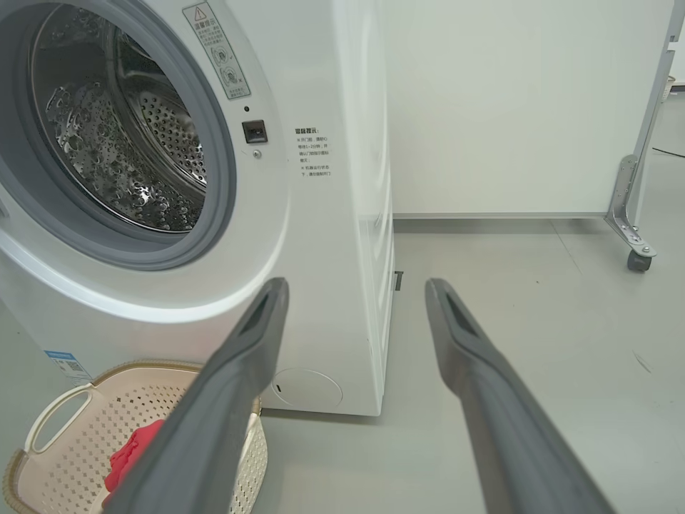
Prompt: So is the spot at pixel [610, 183] further from the camera than 2 metres, would you say?
Response: no

Prompt: What distance separates the spot at pixel [422, 233] from the camera?
Response: roughly 1.06 metres

Prompt: What depth does the camera see the spot at pixel [681, 307] at?
Response: roughly 0.72 metres

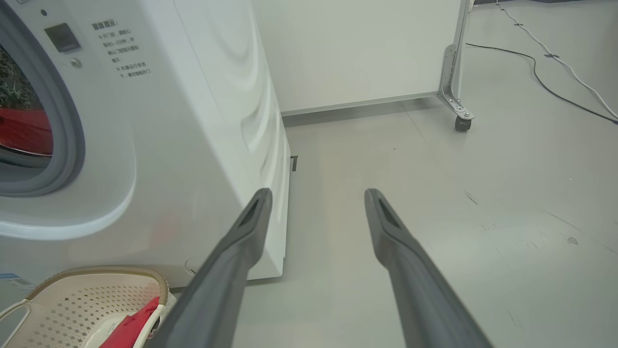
Prompt: So is the spot at pixel [294, 288] further from the camera than 1 metre, would you say?
Response: no

Prompt: What distance separates the spot at pixel [452, 141] from the camera?
Response: roughly 0.75 metres

Prompt: What depth does the camera see the spot at pixel [372, 15] at?
Response: roughly 0.68 metres

